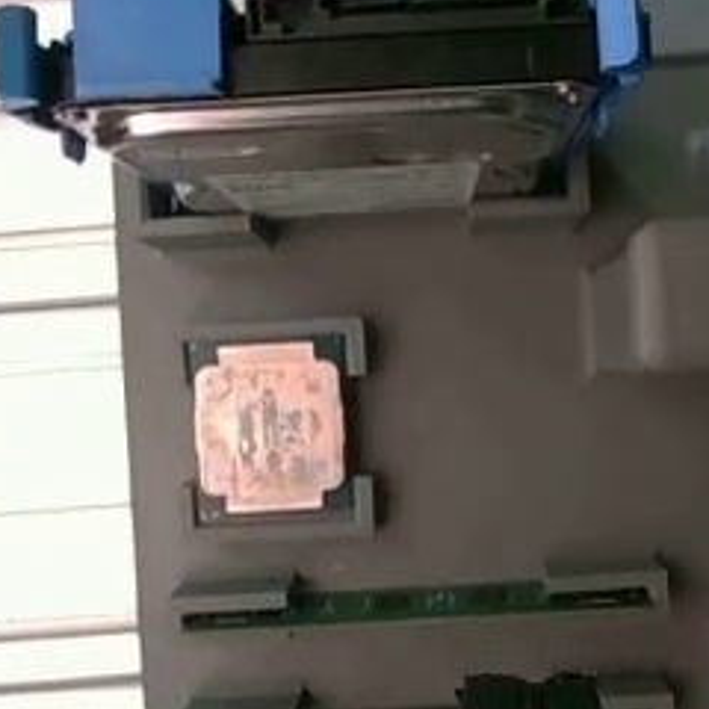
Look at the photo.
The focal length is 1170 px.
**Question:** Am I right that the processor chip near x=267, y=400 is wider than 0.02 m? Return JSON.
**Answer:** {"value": true}

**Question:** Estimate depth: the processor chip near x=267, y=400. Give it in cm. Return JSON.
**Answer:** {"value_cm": 34.2}

